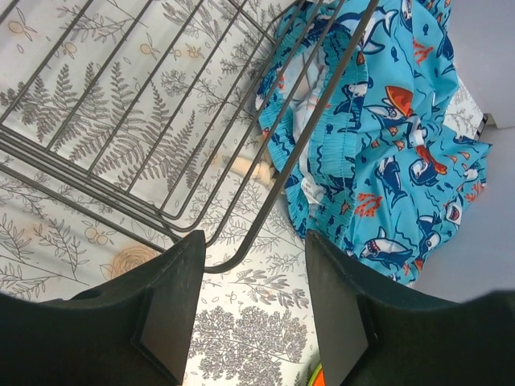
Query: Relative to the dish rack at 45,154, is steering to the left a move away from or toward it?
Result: toward
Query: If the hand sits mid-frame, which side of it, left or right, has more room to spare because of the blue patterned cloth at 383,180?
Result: left
